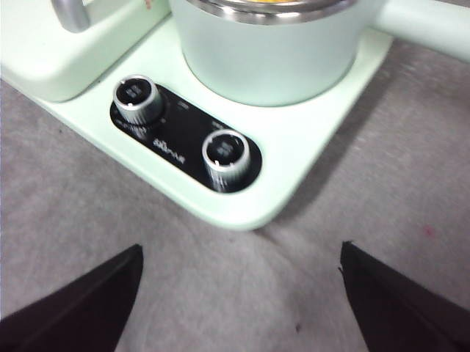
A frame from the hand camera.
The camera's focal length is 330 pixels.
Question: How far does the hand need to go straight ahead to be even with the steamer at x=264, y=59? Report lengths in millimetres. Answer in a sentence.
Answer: Moving straight along its axis, the tool tip reaches the level of the steamer at x=264, y=59 after 129 millimetres.

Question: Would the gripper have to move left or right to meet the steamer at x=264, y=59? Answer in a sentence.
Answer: To grasp the steamer at x=264, y=59, the jaws have to slide right.

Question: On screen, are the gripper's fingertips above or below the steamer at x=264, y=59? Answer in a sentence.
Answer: In the frame, the gripper's fingertips are below the steamer at x=264, y=59.

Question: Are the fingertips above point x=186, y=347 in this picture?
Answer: Yes.

